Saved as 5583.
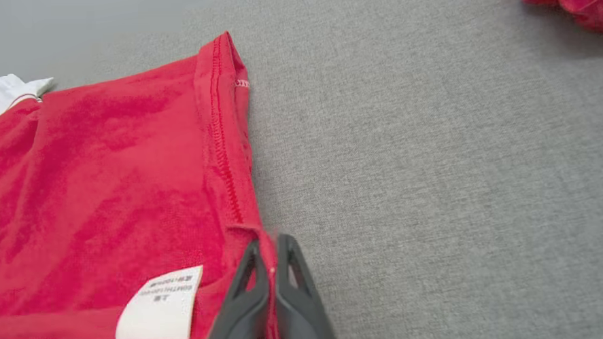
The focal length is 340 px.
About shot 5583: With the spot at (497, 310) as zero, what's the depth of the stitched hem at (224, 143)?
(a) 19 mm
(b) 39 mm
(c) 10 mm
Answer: b
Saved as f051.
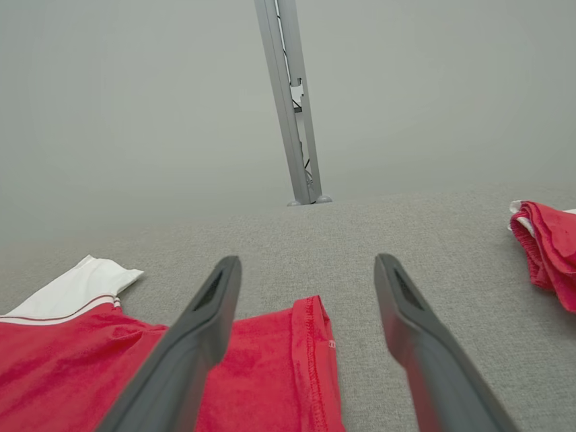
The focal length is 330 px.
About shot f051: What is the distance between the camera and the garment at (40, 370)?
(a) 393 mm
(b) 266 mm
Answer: b
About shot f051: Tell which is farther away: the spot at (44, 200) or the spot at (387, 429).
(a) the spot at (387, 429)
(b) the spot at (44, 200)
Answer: b
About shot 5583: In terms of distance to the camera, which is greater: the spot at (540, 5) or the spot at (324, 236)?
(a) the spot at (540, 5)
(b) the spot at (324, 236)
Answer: a
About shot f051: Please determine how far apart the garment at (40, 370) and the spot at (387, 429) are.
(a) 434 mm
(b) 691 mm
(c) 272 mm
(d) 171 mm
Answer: c
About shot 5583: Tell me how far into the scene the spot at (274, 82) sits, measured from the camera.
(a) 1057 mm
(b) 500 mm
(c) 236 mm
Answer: c
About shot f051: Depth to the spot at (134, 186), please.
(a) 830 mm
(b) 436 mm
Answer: a
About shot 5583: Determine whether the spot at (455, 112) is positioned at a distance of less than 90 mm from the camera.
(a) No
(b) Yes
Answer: a
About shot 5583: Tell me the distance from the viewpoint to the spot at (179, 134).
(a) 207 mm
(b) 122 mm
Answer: a
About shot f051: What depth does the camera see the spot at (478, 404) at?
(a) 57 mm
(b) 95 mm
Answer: a
